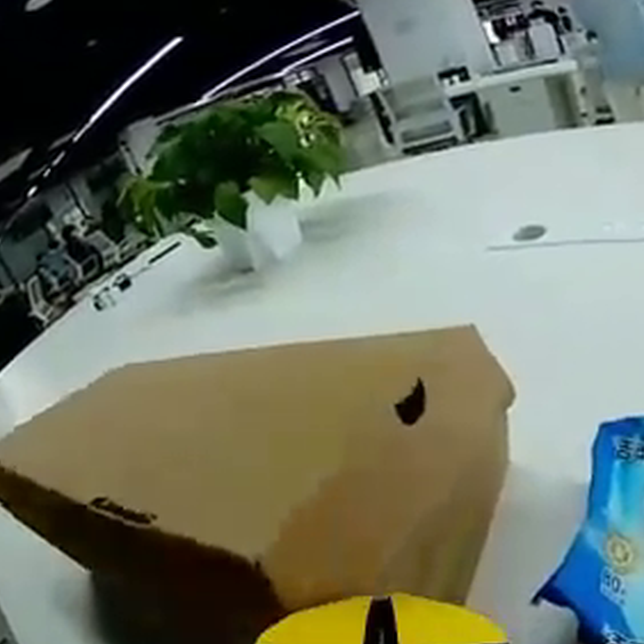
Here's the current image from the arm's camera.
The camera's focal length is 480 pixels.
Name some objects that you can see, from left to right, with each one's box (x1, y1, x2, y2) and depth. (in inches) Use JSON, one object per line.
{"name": "white office chair", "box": [25, 276, 57, 327], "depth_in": 178.6}
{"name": "green potted plant", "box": [121, 91, 345, 269], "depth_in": 25.0}
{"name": "white office chair", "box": [379, 78, 466, 155], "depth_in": 115.0}

